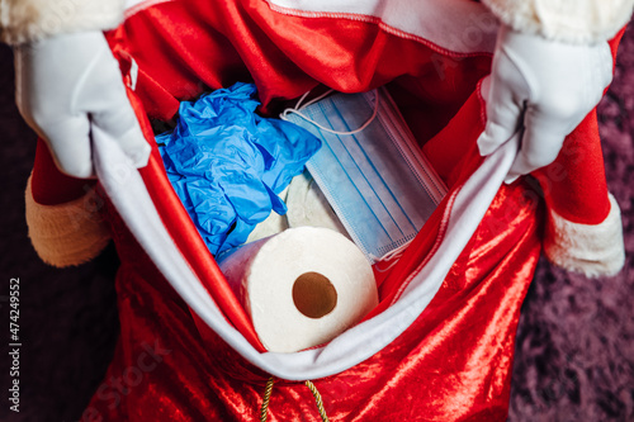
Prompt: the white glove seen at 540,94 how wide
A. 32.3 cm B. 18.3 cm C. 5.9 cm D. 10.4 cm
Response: D.

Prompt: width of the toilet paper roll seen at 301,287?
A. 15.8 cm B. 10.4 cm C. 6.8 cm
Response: B.

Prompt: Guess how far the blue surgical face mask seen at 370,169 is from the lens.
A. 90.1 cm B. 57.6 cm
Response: A.

